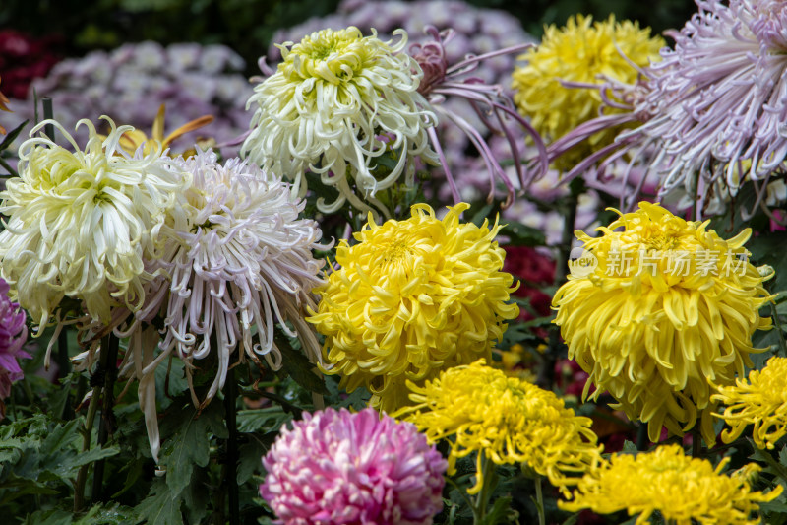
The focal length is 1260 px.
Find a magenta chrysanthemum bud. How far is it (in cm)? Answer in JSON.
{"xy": [352, 471], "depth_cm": 70.5}
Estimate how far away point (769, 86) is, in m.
1.006
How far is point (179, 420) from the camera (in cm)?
89.1
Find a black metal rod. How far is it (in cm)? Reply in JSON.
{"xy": [106, 408], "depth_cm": 90.0}
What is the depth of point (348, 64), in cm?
95.4
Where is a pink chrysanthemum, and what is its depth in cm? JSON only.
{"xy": [480, 102], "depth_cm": 112.1}
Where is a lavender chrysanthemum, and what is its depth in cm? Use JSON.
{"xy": [225, 278], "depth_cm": 83.6}
